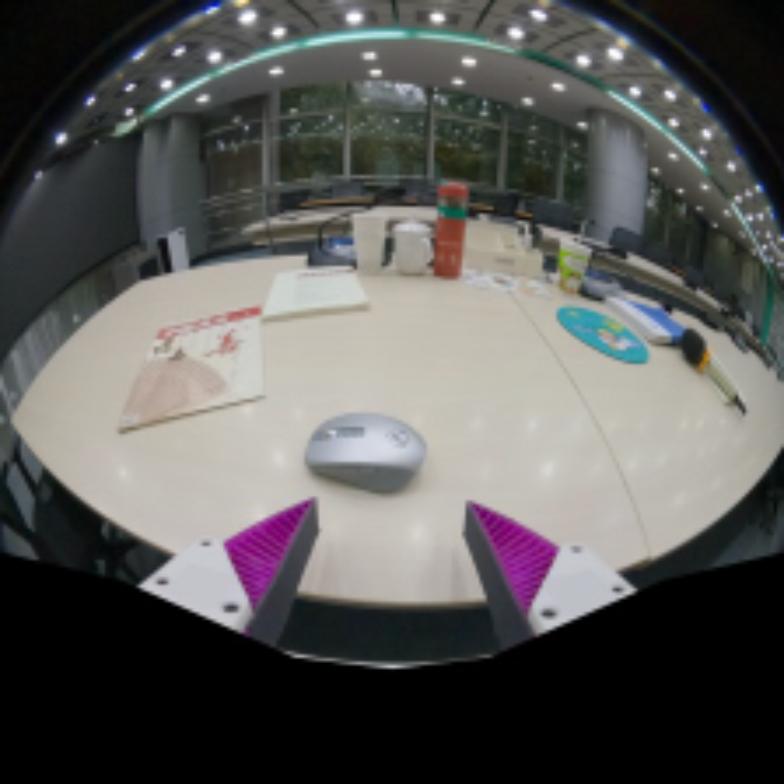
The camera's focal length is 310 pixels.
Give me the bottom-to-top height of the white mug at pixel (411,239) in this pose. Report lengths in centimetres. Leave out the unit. 11.6
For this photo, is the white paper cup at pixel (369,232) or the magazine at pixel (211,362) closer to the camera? magazine
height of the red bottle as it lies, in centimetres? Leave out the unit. 21.2
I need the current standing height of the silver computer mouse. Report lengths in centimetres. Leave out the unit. 3.2
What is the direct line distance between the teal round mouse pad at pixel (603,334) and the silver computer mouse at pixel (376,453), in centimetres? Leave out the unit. 52.1
